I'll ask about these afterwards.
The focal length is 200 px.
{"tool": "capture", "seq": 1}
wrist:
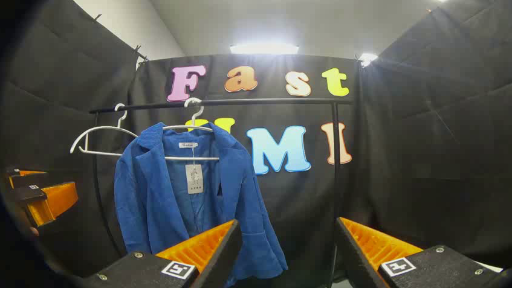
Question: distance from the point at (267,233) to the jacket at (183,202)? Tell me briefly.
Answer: Roughly 32.5 centimetres in a straight line.

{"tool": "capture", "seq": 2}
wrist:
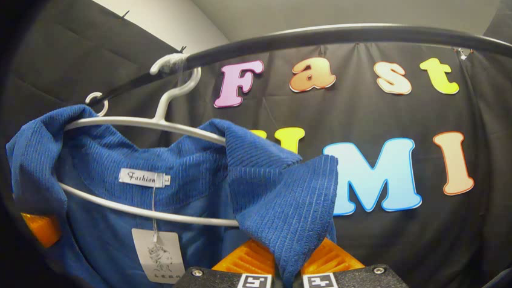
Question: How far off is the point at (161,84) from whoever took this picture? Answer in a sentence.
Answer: That's 105.6 centimetres.

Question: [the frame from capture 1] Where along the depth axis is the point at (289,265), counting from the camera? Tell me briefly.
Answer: 89.0 centimetres from the camera.

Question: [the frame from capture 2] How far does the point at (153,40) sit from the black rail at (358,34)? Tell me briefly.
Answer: Straight line: 137.3 centimetres.

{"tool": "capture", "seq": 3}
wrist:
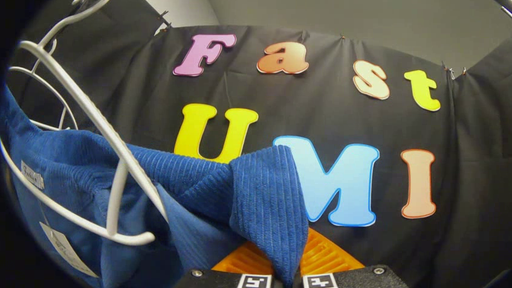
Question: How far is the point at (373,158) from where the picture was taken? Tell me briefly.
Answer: 52.9 centimetres, roughly.

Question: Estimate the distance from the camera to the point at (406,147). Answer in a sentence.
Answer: The depth is 52.7 centimetres.

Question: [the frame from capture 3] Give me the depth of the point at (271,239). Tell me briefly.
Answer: Roughly 10.2 centimetres.

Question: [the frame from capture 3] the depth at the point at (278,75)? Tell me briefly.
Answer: Somewhere near 72.0 centimetres.

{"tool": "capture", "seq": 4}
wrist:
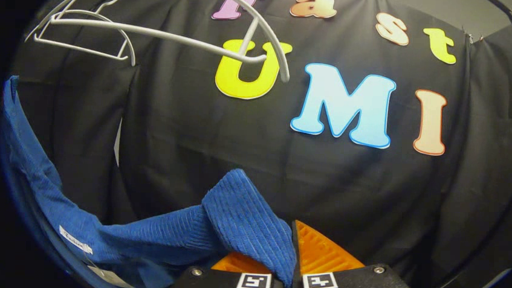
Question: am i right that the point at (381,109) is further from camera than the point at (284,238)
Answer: yes

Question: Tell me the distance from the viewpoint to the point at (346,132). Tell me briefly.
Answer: Roughly 58.5 centimetres from the viewpoint.

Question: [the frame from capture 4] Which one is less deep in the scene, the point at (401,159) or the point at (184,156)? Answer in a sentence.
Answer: It's the point at (401,159).

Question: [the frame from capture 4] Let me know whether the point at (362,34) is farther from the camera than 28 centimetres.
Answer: yes

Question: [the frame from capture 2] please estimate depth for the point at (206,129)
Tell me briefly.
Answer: Roughly 19.0 centimetres.

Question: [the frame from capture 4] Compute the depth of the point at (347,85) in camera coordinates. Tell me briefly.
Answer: Looks like 59.7 centimetres.

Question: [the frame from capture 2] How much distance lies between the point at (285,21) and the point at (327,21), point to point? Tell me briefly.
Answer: Roughly 54.9 centimetres.

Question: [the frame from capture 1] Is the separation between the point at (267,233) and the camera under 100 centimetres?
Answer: yes

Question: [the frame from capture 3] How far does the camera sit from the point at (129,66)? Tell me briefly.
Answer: Around 81.9 centimetres.

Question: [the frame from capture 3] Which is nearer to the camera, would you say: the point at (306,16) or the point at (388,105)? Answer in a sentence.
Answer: I'd say the point at (388,105).

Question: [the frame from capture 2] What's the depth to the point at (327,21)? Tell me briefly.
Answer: 181.5 centimetres, roughly.

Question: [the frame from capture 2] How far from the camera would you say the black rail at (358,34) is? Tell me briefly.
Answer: Roughly 10.4 centimetres.

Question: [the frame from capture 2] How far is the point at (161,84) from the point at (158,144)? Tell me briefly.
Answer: Estimated: 43.4 centimetres.

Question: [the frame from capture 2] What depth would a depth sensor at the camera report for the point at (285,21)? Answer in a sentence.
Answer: It's about 198.1 centimetres away.

